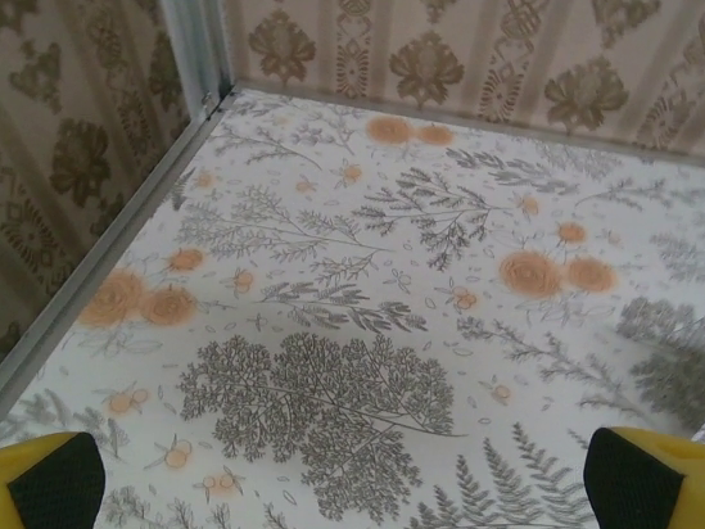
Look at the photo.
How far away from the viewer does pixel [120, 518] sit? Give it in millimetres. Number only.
238
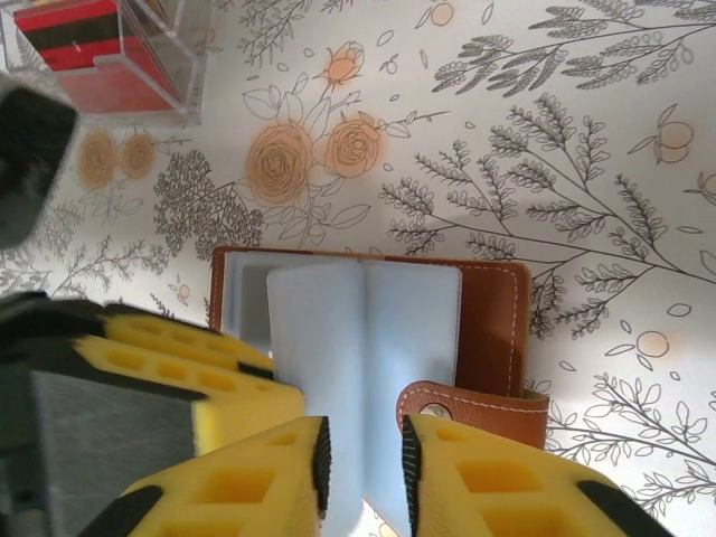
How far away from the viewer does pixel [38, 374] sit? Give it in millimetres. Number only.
92
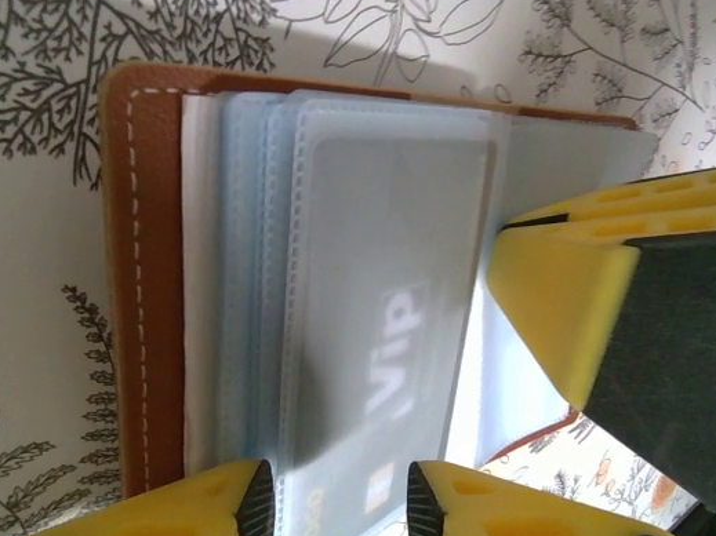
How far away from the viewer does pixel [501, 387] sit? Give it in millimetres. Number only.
156
